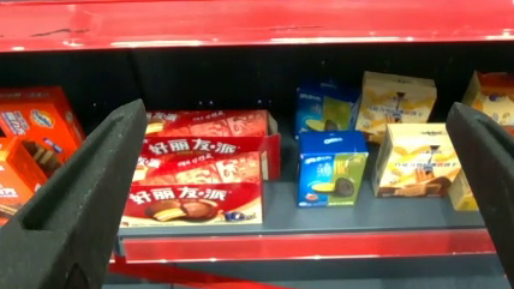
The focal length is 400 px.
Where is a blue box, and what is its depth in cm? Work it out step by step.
Position in the image: (334, 150)
Endpoints: (300, 169), (364, 169)
Apparent size = 364 − 300 = 64 px
True size ≈ 9.7 cm
Depth = focal length × true size ÷ apparent size = 400 × 9.7 ÷ 64 = 60.6 cm
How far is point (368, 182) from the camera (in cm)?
69.0
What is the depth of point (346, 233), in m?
0.635
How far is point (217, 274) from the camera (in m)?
0.947
